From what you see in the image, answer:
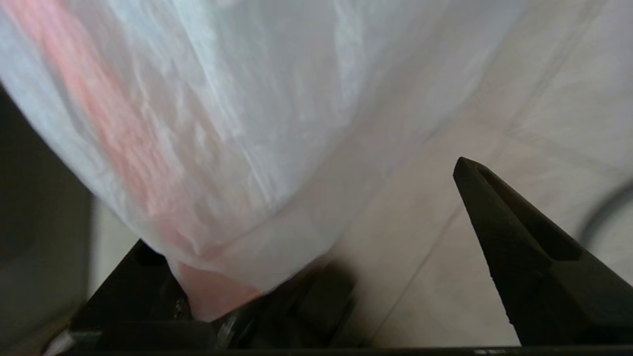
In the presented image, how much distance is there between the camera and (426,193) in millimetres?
431

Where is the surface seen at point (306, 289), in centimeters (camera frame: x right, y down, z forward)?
(-1.5, 14.7, 42.8)

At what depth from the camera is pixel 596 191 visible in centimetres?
34.8

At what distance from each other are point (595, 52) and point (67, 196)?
925 millimetres

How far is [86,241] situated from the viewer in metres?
0.782

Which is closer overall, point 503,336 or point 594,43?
point 594,43

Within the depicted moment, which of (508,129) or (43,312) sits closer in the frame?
(508,129)

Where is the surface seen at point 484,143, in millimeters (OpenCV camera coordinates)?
(203, -44, 384)

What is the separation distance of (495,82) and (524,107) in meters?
0.042

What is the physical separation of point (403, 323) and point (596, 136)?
361mm

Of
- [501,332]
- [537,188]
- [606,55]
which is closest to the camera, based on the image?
[606,55]

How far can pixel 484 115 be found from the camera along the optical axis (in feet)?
1.229

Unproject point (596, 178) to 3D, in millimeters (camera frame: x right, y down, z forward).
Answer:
(306, -2, 345)

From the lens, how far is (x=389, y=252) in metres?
0.481

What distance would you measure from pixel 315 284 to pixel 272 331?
3.58 inches

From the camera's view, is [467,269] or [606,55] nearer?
[606,55]

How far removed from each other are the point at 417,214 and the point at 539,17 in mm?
264

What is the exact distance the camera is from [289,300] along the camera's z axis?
41.2 cm

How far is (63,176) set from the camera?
66.5 centimetres

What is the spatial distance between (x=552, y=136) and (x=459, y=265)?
0.201m

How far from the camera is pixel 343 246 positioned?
51.4cm

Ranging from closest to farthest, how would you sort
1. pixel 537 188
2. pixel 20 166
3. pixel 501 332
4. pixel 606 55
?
1. pixel 606 55
2. pixel 537 188
3. pixel 501 332
4. pixel 20 166

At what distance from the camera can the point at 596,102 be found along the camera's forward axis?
327 millimetres
